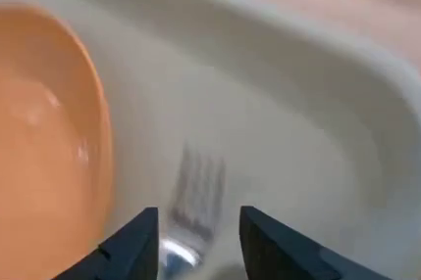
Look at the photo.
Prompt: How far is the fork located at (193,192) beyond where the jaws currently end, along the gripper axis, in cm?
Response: 6.5 centimetres.

